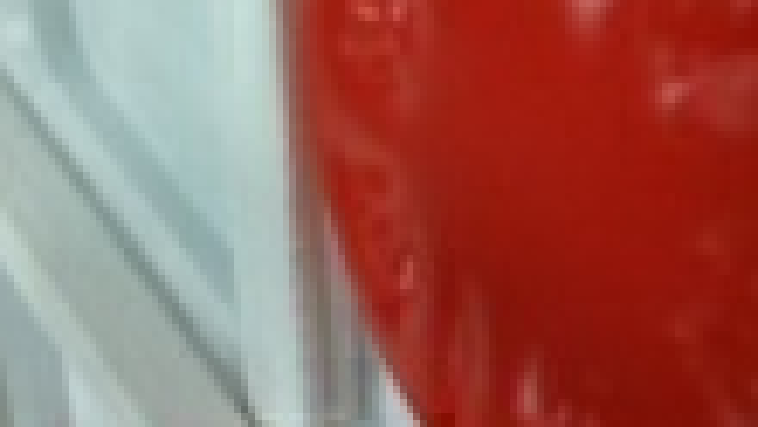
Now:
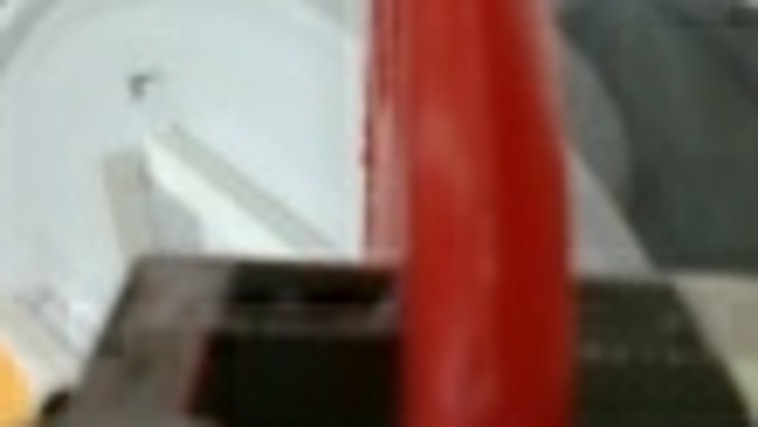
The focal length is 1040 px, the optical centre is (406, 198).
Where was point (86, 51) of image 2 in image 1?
out of view
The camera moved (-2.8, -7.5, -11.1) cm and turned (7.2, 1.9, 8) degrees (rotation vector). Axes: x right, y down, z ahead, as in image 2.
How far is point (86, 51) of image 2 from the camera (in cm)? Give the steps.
In image 1: out of view, so can't triangulate
Depth ≈ 25.6 cm
